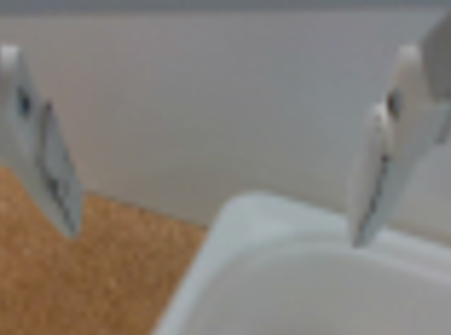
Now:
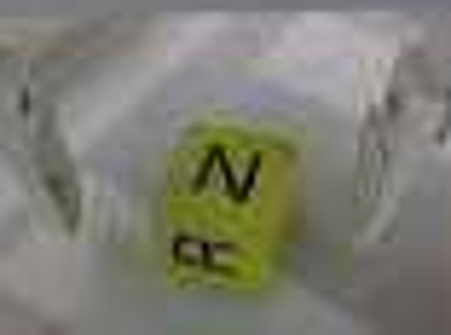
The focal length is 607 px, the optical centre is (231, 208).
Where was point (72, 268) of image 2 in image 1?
out of view
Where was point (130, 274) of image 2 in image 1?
out of view
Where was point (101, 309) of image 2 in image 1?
out of view
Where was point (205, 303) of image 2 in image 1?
out of view
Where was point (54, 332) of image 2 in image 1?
out of view
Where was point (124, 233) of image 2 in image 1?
out of view
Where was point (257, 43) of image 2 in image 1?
out of view
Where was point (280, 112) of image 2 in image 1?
out of view
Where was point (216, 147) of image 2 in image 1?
out of view
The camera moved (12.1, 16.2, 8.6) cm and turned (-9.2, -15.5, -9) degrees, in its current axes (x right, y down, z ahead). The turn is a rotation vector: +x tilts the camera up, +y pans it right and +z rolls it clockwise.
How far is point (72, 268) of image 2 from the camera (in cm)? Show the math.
In image 1: out of view, so can't triangulate
Depth ~ 19.6 cm
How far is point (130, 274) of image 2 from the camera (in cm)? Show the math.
In image 1: out of view, so can't triangulate
Depth ~ 19.5 cm
